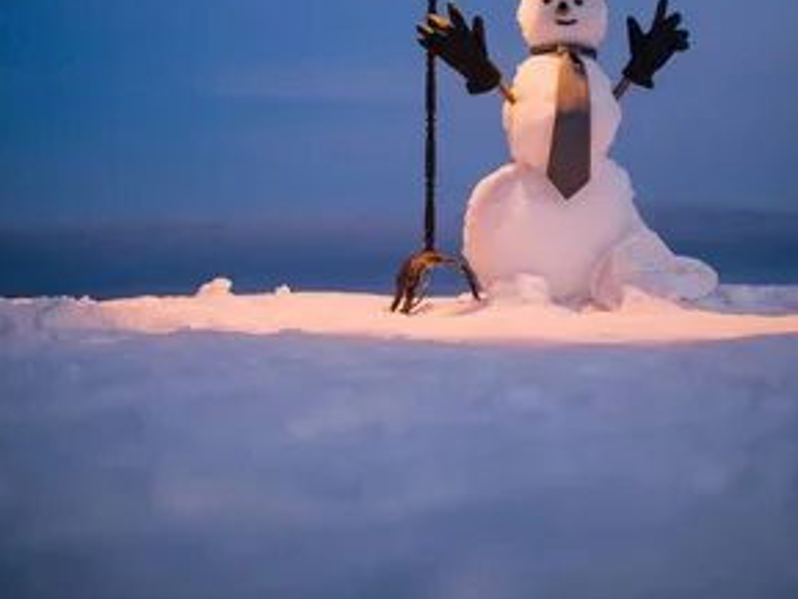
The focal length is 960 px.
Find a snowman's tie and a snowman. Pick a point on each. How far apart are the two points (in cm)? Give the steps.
Snowman's tie: pixel (570, 122), depth ≈ 267.6 cm
Snowman: pixel (564, 150), depth ≈ 267.9 cm
Gap in the image plane ≈ 7.8 cm
Depth gap = 267.9 − 267.6 = 0.3 cm
Total distance = √(gap in the image plane² + depth gap²) = √(7.8² + 0.3²) = 7.8 cm
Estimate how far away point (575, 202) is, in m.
2.700
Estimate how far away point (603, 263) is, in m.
2.689
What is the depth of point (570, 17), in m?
2.783
